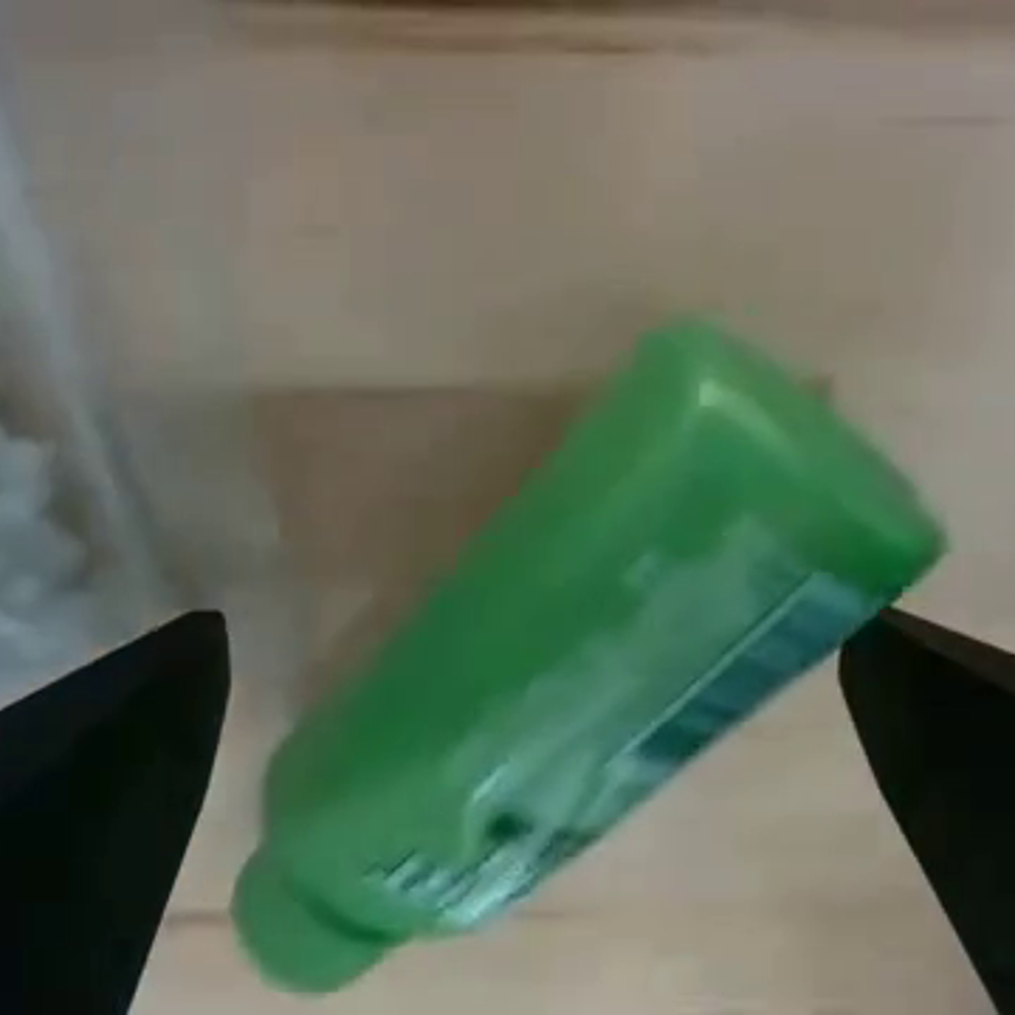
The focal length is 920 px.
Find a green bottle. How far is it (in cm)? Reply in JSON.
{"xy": [714, 534], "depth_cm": 7.9}
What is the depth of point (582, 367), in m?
0.10
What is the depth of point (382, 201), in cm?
8.9
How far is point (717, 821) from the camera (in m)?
0.14
